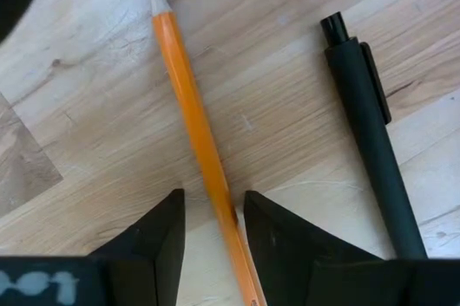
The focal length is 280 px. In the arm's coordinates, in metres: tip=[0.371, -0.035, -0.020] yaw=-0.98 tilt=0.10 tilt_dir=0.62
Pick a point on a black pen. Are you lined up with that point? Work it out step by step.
Black pen: pixel (371, 145)
Going straight down, the gripper lands at: (217, 204)
Error right in the image ≈ 0.046 m
Error up in the image ≈ 0.027 m
Image right, in the arm's axes = (cos(yaw), sin(yaw)) = (cos(-0.98), sin(-0.98)) = (0.557, -0.830)
Image up, in the arm's axes = (-sin(yaw), cos(yaw)) = (0.830, 0.557)
Move = error right × image right + error up × image up = 0.046 × (0.557, -0.830) + 0.027 × (0.830, 0.557) = (0.048, -0.023) m
Target = tip + move = (0.371, -0.035) + (0.048, -0.023) = (0.419, -0.058) m
Length of the move = √(0.048² + (-0.023)²) = 0.053 m
Lined up (within 0.02 m)? 0.053 ≥ 0.02, so no
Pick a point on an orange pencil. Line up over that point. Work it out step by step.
Orange pencil: pixel (202, 153)
Going straight down, the gripper lands at: (217, 204)
Error right in the image ≈ -0.005 m
Error up in the image ≈ 0.024 m
Image right, in the arm's axes = (cos(yaw), sin(yaw)) = (cos(-0.98), sin(-0.98)) = (0.557, -0.830)
Image up, in the arm's axes = (-sin(yaw), cos(yaw)) = (0.830, 0.557)
Move = error right × image right + error up × image up = -0.005 × (0.557, -0.830) + 0.024 × (0.830, 0.557) = (0.017, 0.018) m
Target = tip + move = (0.371, -0.035) + (0.017, 0.018) = (0.388, -0.017) m
Length of the move = √(0.017² + 0.018²) = 0.025 m
Lined up before the move (within 0.02 m)? 0.025 ≥ 0.02, so no
